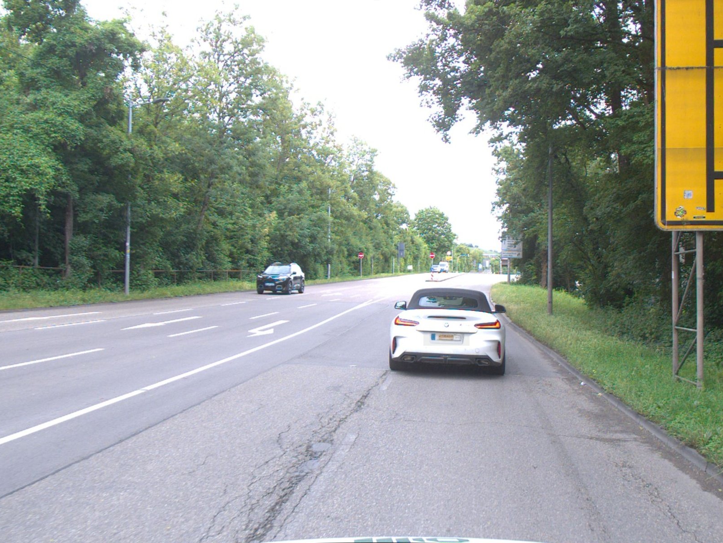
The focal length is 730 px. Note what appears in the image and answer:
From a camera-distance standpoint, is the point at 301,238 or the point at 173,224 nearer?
the point at 173,224

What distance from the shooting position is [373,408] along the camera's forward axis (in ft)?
27.6

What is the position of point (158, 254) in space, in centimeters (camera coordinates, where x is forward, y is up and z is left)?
(3591, 77, 995)

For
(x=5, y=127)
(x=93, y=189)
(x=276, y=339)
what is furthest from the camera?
(x=93, y=189)

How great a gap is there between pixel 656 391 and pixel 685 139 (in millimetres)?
3192

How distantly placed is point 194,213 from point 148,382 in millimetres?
31001

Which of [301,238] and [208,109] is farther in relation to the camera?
[301,238]

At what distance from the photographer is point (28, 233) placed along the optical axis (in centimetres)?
2602

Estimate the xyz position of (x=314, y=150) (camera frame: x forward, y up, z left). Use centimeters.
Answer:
(6743, 1060, 434)

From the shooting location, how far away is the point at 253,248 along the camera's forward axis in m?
49.5

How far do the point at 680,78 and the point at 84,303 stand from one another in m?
21.8

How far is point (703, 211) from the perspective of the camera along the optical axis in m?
9.25

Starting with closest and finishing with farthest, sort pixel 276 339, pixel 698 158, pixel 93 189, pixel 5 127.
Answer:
pixel 698 158
pixel 276 339
pixel 5 127
pixel 93 189

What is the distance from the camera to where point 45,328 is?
17183 millimetres

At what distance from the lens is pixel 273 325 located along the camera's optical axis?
2079 cm

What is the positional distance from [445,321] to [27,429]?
5878mm

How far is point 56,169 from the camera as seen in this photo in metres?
23.9

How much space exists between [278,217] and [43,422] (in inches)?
1979

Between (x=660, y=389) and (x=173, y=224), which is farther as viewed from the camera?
(x=173, y=224)

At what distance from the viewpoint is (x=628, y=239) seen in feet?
54.9

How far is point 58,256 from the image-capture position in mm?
27534

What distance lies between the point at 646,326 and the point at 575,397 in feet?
24.2

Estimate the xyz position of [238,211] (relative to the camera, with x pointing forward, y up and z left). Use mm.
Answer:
(49275, 3847, 8256)
